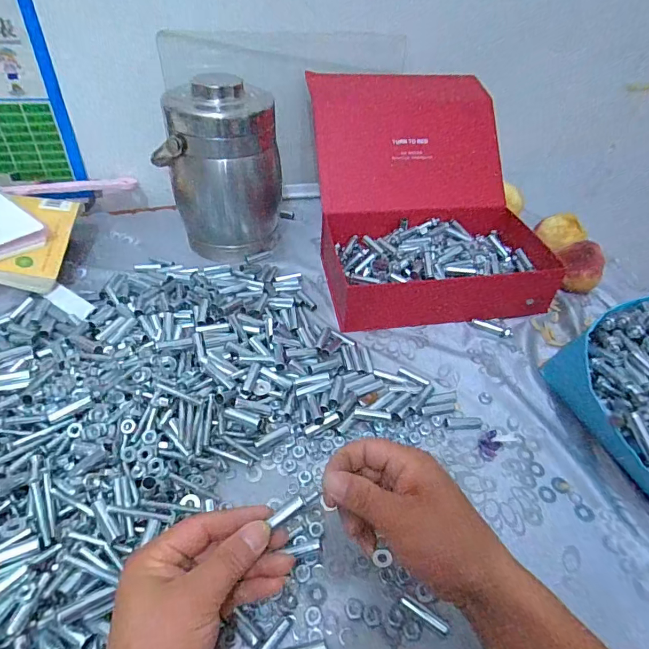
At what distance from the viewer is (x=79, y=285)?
23.53 inches

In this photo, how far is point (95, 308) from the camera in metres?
0.540

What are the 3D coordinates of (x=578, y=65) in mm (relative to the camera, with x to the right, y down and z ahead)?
(537, -547, 898)

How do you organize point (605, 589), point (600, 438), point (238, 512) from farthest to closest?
point (600, 438) > point (605, 589) > point (238, 512)

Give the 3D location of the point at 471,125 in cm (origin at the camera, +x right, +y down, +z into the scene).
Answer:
(23.3, -31.4, 67.2)

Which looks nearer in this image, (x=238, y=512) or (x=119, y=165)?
(x=238, y=512)

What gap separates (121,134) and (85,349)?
430 mm

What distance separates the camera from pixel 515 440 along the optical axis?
0.455 m

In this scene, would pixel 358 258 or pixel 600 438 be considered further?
pixel 358 258

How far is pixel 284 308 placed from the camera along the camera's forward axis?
0.562 meters

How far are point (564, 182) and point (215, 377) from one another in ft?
3.366

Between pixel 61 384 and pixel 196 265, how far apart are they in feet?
0.881

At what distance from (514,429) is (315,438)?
218 mm

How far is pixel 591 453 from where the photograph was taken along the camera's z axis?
1.456 ft

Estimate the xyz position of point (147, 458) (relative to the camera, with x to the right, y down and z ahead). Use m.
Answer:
(-0.158, 0.120, 0.380)

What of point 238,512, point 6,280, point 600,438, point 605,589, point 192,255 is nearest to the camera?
point 238,512

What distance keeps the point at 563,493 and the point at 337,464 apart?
9.95 inches

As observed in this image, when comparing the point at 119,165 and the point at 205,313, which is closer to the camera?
the point at 205,313

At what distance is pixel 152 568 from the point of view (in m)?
0.263

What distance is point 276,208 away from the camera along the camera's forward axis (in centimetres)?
66.9

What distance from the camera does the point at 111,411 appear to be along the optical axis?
406mm

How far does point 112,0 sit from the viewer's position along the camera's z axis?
0.591 m

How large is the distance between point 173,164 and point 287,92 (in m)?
0.295
